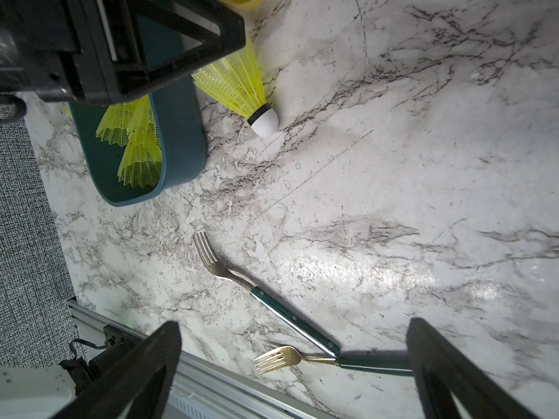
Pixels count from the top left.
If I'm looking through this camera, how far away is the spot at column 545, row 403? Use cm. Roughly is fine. 17
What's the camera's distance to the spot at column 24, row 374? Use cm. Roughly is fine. 37
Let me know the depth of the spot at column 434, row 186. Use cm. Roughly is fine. 17
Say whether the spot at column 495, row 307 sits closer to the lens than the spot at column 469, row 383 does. no
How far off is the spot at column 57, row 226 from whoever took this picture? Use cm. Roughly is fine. 62
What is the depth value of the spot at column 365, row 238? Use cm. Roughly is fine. 21
